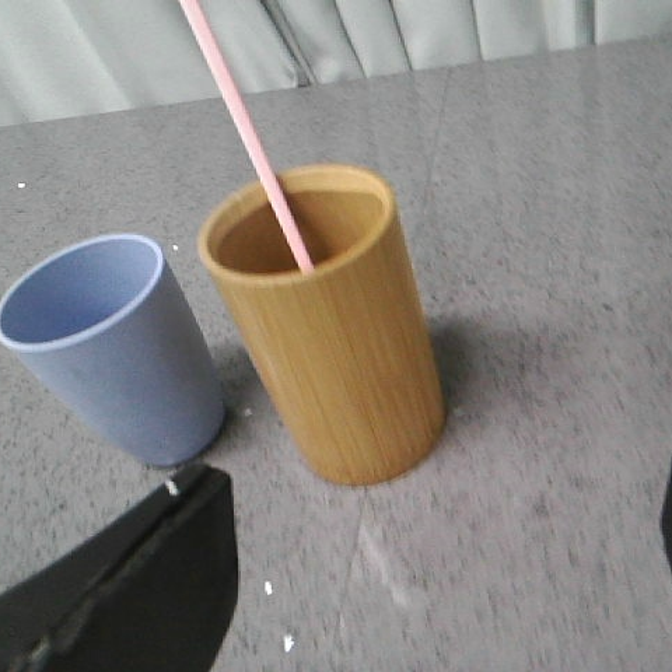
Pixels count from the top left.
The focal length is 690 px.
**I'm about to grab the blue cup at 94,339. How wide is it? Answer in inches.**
2.9 inches.

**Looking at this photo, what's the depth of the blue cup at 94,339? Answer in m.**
0.295 meters.

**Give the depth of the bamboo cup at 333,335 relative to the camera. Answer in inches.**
10.7 inches.

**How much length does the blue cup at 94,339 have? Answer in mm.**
120 millimeters.

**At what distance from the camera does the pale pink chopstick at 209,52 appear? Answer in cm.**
28.1 centimeters.

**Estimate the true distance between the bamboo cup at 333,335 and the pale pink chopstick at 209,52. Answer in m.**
0.126 meters.

